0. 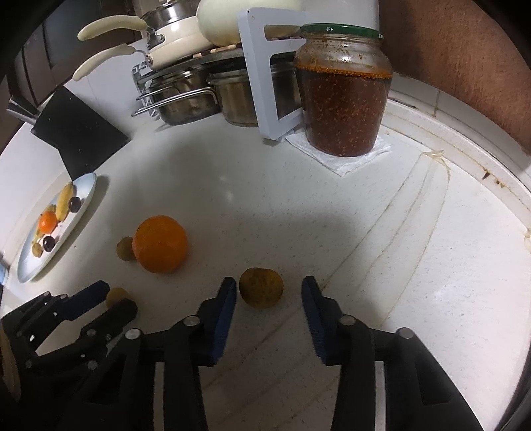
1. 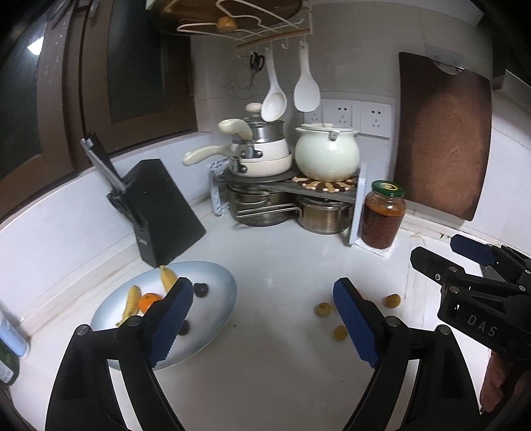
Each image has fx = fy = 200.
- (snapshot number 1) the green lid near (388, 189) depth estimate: 37.9 centimetres
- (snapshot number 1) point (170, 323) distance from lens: 7.9 centimetres
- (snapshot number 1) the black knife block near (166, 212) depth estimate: 40.4 centimetres
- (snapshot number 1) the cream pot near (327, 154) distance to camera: 40.7 centimetres
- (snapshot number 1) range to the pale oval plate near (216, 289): 36.4 centimetres
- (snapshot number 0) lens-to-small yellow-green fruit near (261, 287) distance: 11.5 centimetres
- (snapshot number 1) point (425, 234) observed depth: 45.3 centimetres
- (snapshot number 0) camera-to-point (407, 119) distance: 21.7 centimetres
